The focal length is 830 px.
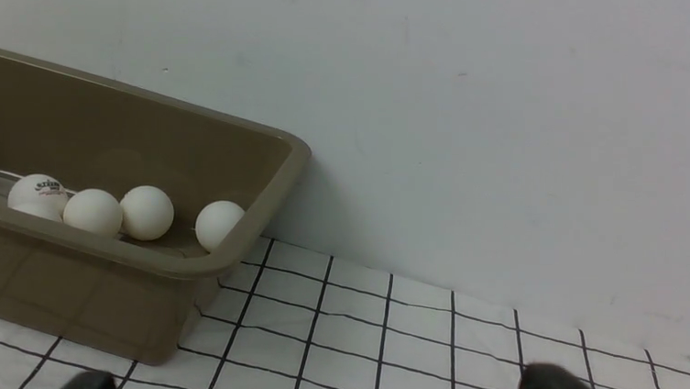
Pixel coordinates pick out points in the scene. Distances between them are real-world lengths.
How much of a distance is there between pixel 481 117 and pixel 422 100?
0.043m

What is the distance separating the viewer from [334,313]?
1.906 ft

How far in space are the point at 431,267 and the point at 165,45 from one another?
0.262m

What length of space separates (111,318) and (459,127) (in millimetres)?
278

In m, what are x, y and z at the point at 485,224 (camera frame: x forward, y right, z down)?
(0.622, 0.103, 0.022)

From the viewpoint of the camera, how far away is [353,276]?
0.632 m

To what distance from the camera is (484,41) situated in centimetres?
57.1

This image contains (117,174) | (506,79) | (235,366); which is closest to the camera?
(235,366)

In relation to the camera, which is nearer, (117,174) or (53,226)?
(53,226)

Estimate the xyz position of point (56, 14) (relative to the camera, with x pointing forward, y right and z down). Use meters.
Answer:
(0.623, -0.219, -0.137)

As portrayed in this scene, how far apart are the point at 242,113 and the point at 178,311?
213mm

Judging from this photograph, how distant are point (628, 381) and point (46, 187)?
42.6 centimetres

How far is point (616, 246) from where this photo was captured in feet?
1.999

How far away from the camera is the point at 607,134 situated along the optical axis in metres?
0.580

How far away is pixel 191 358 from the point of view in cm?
50.1

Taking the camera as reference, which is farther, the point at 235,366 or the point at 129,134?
the point at 129,134

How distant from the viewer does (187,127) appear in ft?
2.023

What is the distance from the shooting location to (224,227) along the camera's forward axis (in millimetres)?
590

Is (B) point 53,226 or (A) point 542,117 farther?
(A) point 542,117

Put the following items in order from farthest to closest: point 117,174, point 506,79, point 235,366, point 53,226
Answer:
point 117,174, point 506,79, point 235,366, point 53,226

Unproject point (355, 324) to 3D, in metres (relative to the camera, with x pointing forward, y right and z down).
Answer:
(0.575, 0.008, 0.090)

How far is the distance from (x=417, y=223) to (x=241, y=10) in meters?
0.204

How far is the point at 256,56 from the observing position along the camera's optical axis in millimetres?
606
